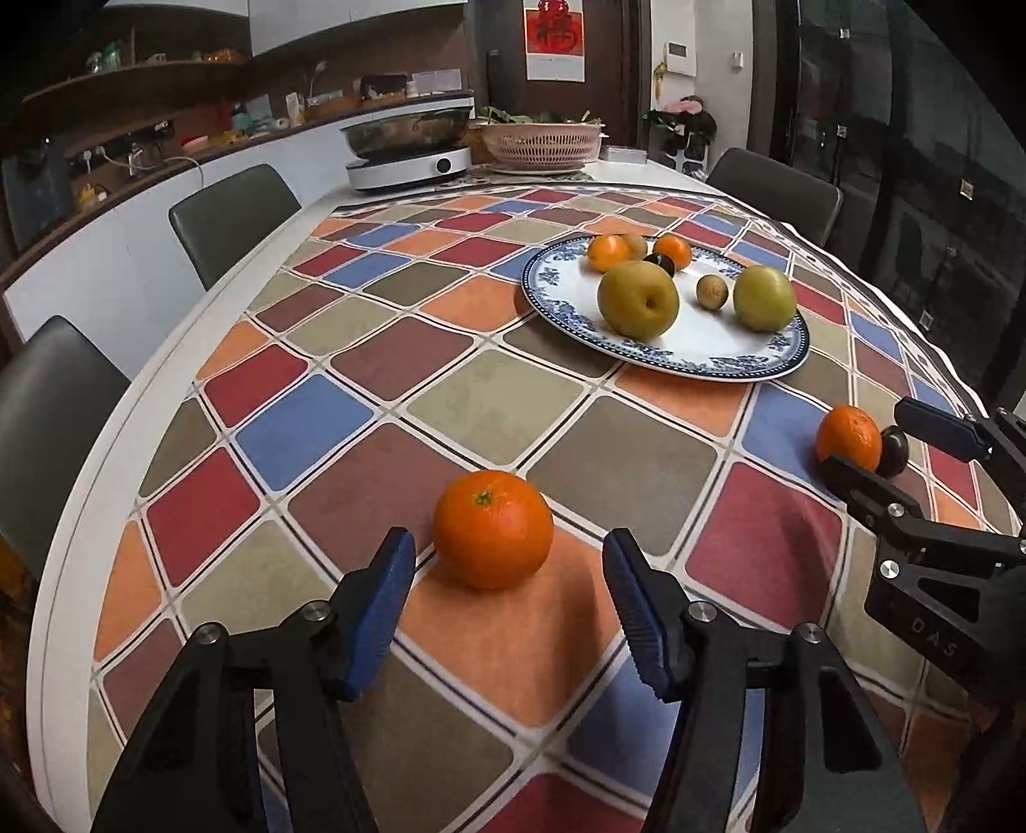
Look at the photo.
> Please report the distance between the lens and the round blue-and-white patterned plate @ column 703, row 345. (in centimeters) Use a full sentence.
The range from the camera to the round blue-and-white patterned plate @ column 703, row 345 is 21.9 centimeters.
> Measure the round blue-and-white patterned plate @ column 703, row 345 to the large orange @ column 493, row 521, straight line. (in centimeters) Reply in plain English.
Straight-line distance, the round blue-and-white patterned plate @ column 703, row 345 to the large orange @ column 493, row 521: 18.1 centimeters.
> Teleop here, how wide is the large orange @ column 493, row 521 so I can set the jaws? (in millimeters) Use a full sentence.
To fit around the large orange @ column 493, row 521, the fingers should spread 38 millimeters.
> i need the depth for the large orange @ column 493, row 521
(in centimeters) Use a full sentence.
From the lens, the large orange @ column 493, row 521 is about 11.6 centimeters away.
